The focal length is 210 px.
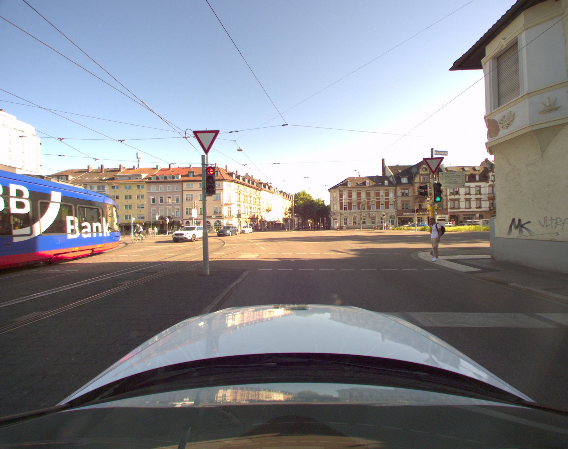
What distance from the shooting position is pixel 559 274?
5.47 meters

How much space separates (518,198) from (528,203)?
13.9 inches

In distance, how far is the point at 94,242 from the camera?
405 inches

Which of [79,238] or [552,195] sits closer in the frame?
[552,195]

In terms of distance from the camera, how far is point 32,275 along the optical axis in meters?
6.62

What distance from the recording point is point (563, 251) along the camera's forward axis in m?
5.65

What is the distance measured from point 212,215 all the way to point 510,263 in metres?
58.4

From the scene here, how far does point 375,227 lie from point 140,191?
63350 millimetres

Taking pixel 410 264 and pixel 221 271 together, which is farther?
pixel 410 264

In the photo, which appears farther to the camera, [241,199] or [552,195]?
[241,199]

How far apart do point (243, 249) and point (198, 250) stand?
101 inches

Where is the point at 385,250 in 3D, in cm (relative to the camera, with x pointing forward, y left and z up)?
(1182, -542, -147)

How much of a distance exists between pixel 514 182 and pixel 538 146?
116 cm

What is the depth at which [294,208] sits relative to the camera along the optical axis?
6996cm

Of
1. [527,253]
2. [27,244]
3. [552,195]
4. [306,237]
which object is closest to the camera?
[552,195]

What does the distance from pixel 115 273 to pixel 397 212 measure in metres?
61.5

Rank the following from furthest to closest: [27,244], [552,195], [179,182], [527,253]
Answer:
[179,182]
[27,244]
[527,253]
[552,195]

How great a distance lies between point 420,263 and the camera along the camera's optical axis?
8.01 meters

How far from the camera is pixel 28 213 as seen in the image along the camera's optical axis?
7236mm

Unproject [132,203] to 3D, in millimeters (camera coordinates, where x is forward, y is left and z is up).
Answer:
(58465, 42694, 5421)

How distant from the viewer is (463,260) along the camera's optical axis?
8052 mm

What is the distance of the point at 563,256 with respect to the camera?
566 centimetres

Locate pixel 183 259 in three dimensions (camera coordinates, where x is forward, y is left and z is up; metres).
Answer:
(9.29, 4.54, -1.56)
